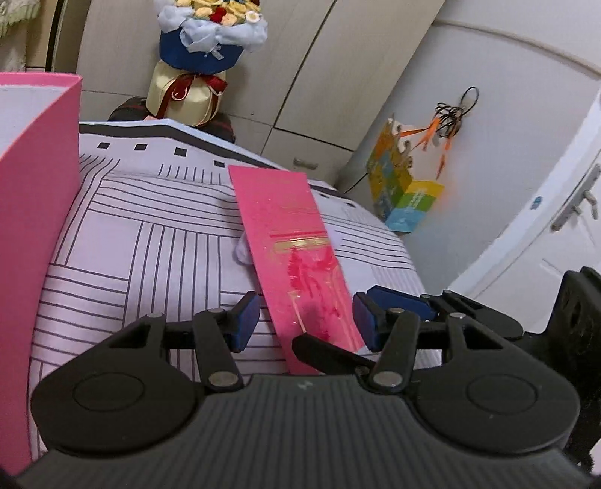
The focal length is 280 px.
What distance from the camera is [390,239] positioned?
0.400 meters

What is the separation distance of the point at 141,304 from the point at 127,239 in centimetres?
6.0

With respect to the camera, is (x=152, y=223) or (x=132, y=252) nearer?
(x=132, y=252)

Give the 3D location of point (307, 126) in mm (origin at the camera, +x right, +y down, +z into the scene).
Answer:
(15, -369, 928)

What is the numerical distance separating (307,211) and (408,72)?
3.008 ft

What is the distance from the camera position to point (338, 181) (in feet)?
3.802

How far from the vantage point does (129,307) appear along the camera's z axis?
16.5 centimetres

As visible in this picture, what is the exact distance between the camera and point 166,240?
217mm

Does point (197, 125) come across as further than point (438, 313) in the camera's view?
Yes

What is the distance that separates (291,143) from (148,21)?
0.649 m

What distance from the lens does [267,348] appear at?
19.4 centimetres

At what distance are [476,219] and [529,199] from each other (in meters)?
0.143

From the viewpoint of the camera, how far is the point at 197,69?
499 mm

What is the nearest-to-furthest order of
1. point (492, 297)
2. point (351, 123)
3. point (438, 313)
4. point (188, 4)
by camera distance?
point (438, 313)
point (188, 4)
point (492, 297)
point (351, 123)

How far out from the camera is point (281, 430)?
1.65 inches

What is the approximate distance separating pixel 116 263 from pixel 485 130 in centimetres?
75.5

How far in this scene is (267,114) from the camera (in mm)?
859

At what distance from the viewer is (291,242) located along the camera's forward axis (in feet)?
0.763

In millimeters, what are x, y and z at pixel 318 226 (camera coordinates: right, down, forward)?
(14, -5, 261)

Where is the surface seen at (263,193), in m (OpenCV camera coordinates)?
(-0.034, -0.033, 0.234)

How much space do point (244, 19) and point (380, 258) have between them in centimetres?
52.5

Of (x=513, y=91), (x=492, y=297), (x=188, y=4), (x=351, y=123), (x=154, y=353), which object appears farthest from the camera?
(x=351, y=123)
